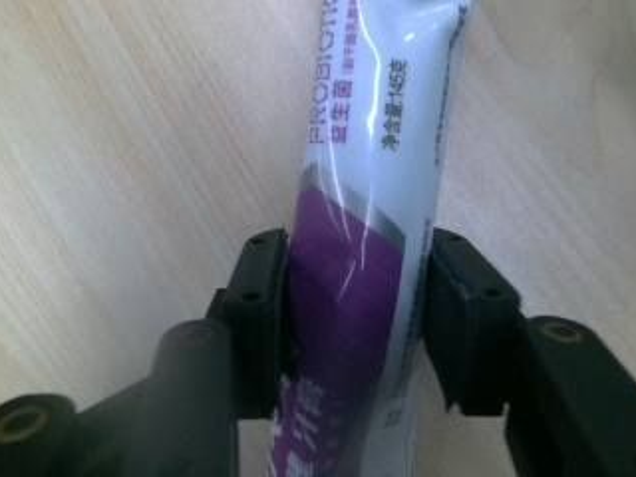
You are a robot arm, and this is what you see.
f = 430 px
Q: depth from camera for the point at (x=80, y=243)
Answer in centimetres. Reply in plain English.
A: Somewhere near 11.2 centimeters.
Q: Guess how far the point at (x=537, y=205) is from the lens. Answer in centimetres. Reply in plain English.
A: About 10.9 centimeters from the camera.
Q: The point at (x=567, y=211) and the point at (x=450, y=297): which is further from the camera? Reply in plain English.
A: It would be the point at (x=567, y=211).
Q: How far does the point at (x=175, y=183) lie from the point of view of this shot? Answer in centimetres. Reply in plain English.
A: 11.1 centimeters from the camera.
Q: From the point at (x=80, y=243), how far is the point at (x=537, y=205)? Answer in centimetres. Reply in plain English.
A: 11.8 centimeters
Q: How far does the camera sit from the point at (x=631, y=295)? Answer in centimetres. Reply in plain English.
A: Roughly 11.0 centimeters.
